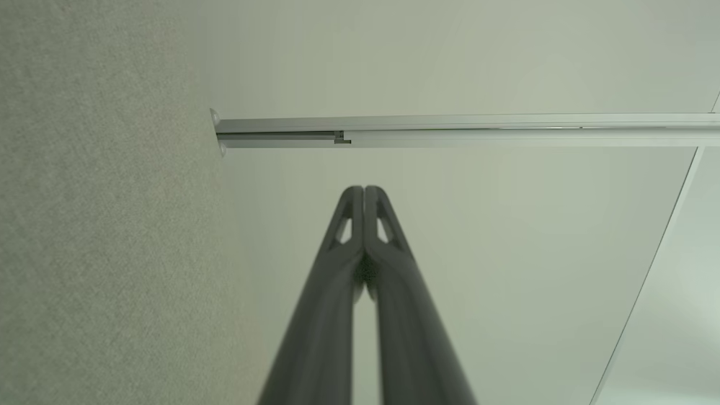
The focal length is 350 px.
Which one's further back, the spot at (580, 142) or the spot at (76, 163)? the spot at (580, 142)
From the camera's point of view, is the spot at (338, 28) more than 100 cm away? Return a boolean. false
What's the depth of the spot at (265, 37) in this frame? 63.5 cm
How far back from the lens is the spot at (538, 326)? 100.1 cm
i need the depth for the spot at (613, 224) 82.7 cm
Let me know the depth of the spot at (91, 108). 20.5 cm
